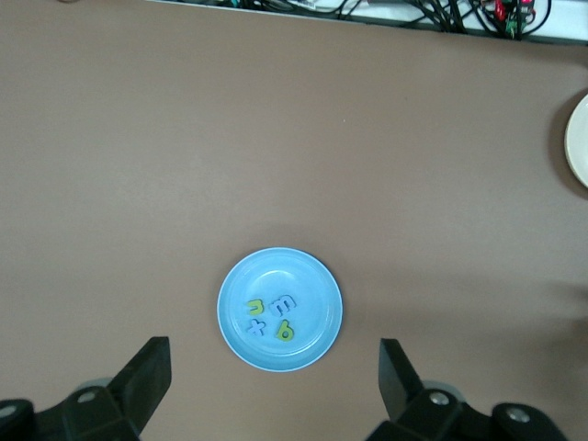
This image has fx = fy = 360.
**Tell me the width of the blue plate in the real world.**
7.9 in wide.

